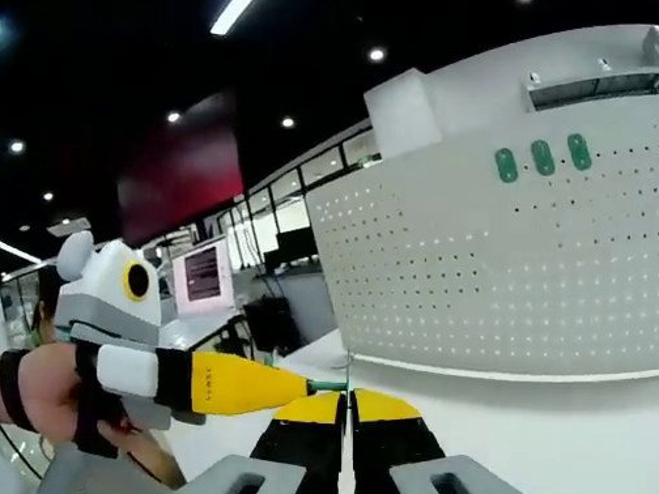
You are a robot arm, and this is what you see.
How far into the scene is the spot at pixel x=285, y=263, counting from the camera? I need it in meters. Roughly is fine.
Roughly 2.98 meters.
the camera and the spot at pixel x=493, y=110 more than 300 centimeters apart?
No
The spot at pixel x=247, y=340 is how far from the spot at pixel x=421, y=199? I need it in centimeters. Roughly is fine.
It comes to 335 centimeters.
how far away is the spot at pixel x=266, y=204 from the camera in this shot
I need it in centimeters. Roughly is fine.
I'd say 555 centimeters.
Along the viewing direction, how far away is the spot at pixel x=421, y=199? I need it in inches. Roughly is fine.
Close to 15 inches.
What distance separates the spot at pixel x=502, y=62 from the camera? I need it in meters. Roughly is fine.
Close to 1.85 meters.
